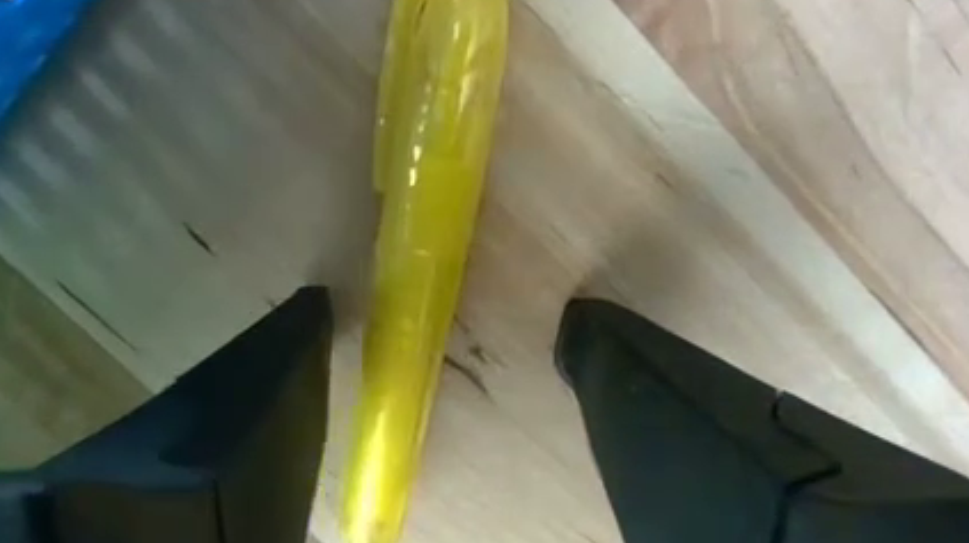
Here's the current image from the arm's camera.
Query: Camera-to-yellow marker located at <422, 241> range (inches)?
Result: 3.9 inches
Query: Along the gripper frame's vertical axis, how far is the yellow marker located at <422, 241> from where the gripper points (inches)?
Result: 0.6 inches up
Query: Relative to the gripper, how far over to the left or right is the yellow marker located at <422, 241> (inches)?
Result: 0.3 inches left
